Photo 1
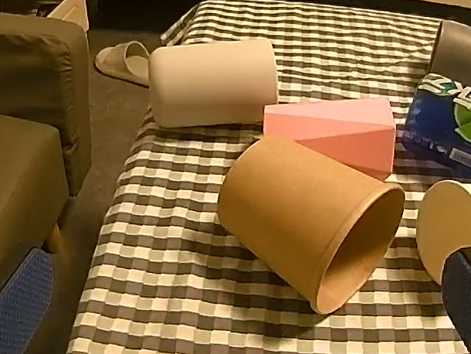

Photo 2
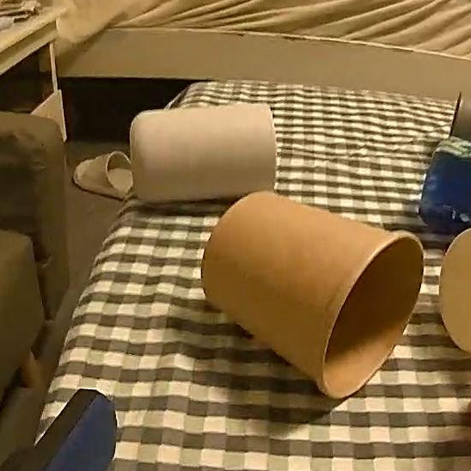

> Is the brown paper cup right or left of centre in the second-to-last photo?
right
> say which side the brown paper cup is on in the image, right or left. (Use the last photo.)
right
